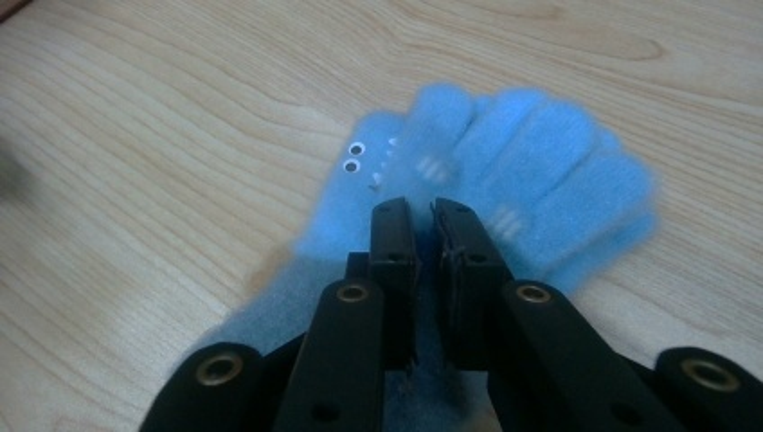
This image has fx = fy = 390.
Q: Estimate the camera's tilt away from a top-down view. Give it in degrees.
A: 23
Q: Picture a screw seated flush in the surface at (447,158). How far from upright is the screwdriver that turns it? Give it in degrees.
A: 17
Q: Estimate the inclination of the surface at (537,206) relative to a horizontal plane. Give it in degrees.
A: 9
